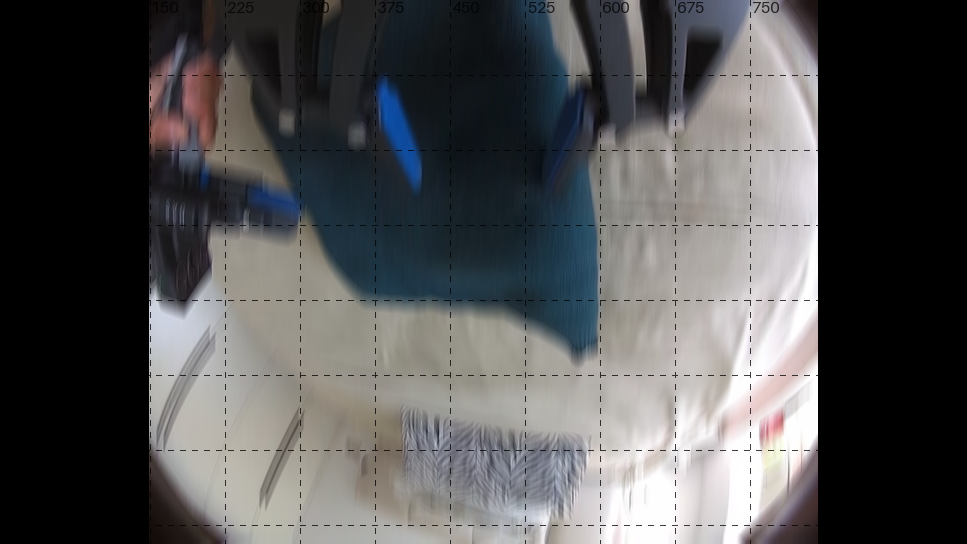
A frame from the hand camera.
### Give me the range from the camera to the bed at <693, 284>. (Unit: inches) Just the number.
7.0

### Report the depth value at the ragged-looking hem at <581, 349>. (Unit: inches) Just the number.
8.3

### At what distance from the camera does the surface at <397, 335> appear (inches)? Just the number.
13.7

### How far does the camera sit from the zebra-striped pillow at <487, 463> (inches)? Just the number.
22.2

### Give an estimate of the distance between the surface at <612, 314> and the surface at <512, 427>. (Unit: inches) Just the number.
18.0

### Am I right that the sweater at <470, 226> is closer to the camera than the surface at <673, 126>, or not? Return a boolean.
False

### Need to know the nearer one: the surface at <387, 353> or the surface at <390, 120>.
surface at <390, 120>

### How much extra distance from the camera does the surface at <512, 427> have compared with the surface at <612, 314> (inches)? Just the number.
11.1

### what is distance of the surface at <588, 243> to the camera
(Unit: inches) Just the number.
5.8

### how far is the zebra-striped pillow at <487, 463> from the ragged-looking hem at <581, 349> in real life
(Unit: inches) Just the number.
25.1

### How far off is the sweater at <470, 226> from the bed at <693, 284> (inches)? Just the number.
8.2

